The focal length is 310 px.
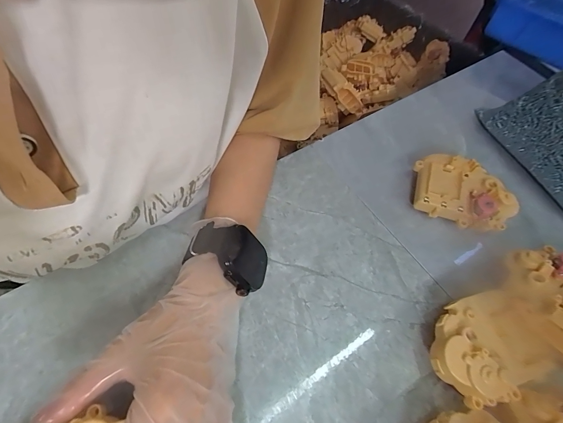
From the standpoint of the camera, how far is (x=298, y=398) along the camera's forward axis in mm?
240

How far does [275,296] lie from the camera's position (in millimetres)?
276

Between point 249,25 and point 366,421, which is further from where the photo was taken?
point 366,421

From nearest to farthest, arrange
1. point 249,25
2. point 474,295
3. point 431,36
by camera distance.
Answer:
point 249,25 → point 474,295 → point 431,36

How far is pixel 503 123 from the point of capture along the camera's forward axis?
0.38 m

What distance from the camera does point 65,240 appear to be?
0.588 feet

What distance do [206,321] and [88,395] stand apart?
7.6cm

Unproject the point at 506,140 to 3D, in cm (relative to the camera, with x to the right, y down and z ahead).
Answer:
(27.9, -8.8, 38.4)

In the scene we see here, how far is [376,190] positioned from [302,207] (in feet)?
0.30

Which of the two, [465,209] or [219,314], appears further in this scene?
[465,209]

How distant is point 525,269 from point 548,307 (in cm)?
3.9

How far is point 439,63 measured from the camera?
2.189 ft

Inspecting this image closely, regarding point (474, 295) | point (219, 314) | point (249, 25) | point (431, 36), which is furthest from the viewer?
point (431, 36)

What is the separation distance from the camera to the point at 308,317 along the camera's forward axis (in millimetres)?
271

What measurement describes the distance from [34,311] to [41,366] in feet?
0.15

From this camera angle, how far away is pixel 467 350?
23.2 centimetres

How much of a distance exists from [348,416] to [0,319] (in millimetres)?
284

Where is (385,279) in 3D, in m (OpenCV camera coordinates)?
(0.099, 0.065, 0.296)

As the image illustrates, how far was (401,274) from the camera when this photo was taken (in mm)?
302

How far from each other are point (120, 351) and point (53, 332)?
0.10 m

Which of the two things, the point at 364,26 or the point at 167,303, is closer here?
the point at 167,303

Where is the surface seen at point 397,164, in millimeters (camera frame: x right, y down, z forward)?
(140, -56, 372)

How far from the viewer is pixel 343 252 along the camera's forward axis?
12.02 inches
